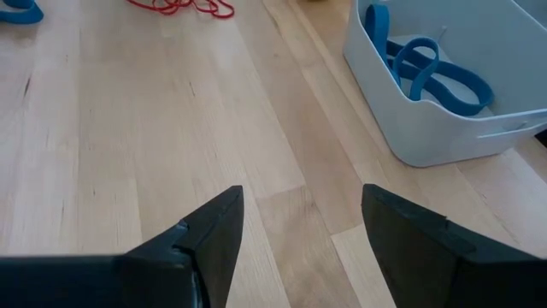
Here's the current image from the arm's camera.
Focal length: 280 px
alignment offset from the gripper axis to the blue strip at (419, 73) = 15.0 centimetres right / 3.2 centimetres up
the blue strip at (419, 73) forward offset from the fingertips along the tool axis = 22.1 centimetres
